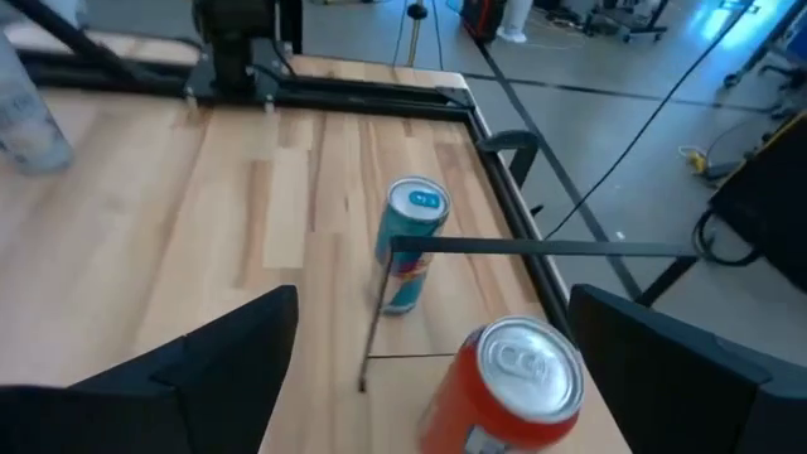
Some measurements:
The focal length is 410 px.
required lateral move for the orange aluminium can:
right
TCP vertical move in camera frame for the orange aluminium can:
down
fingertip approach distance the orange aluminium can:
0.049 m
